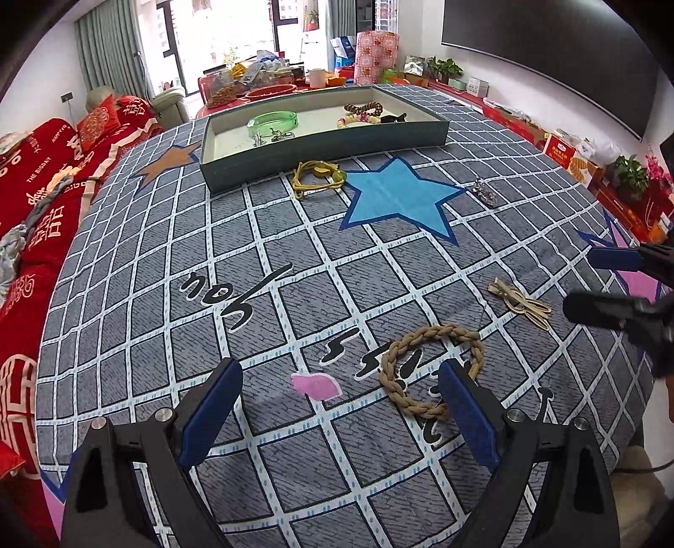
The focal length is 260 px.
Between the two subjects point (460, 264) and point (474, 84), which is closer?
point (460, 264)

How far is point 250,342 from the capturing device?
0.452 ft

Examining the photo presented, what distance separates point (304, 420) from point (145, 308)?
0.140m

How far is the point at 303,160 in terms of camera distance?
236 millimetres

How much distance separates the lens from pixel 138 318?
14.6cm

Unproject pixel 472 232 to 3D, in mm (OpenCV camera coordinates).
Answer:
(105, -45, 184)

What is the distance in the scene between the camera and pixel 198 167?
0.869 ft

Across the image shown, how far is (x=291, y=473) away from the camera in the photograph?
9.8 centimetres

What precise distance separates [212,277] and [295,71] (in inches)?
54.17

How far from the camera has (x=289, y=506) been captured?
0.087 metres

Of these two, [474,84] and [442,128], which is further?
[474,84]

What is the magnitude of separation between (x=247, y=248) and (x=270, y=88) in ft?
3.059

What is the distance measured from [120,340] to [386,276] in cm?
19.6

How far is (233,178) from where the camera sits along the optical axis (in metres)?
0.220

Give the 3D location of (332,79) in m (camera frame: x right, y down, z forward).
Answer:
(-0.033, -0.908, 0.862)

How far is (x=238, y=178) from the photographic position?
0.730ft

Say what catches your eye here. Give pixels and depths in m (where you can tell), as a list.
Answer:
- beaded bracelet (359, 118)
- blue star (398, 198): 0.209 m
- silver heart pendant (484, 194): 0.215 m
- braided rope bracelet (429, 366)
- red sofa (37, 176)
- grey-green tray (320, 150): 0.233 m

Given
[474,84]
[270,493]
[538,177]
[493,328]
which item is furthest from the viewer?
[474,84]
